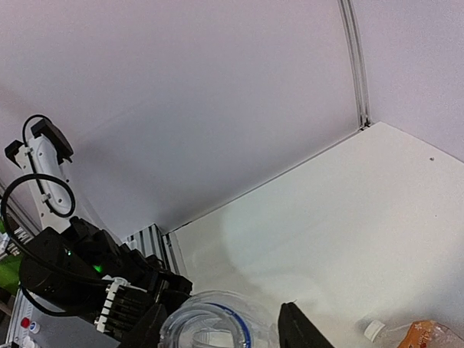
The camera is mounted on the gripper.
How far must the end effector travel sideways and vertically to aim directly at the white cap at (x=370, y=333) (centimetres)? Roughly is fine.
Right by 21 centimetres / down by 22 centimetres.
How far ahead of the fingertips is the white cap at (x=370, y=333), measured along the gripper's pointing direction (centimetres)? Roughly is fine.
11 centimetres.
